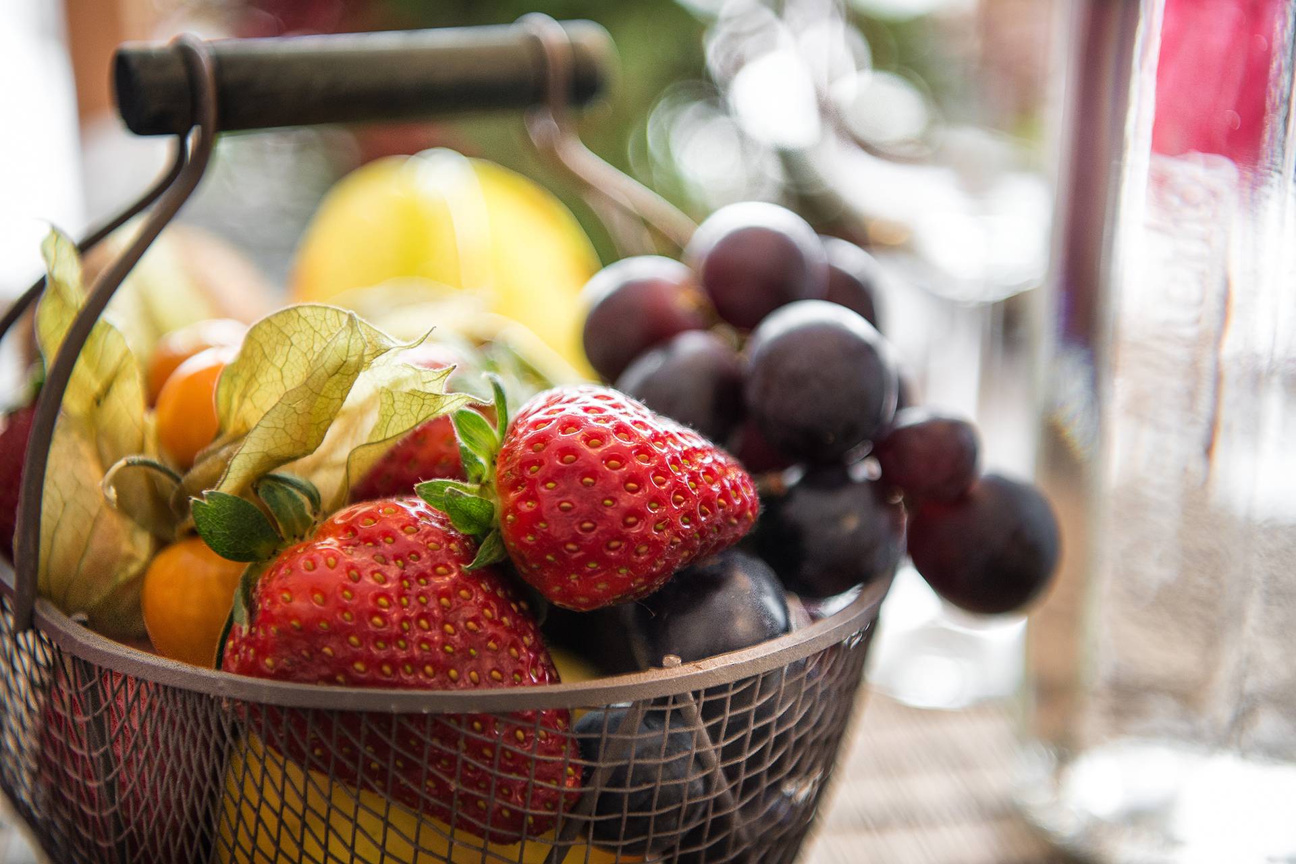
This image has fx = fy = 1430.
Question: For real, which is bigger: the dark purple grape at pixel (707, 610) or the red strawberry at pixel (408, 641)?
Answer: The red strawberry

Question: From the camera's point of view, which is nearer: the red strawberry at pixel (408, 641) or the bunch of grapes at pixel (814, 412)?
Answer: The red strawberry

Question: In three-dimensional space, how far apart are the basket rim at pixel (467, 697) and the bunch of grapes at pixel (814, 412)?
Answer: Roughly 6.9 cm

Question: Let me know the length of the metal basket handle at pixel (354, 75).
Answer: Roughly 7.6 cm

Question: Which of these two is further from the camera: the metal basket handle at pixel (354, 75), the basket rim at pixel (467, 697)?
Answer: The metal basket handle

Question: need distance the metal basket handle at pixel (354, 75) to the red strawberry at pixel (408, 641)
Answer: Roughly 9.5 cm

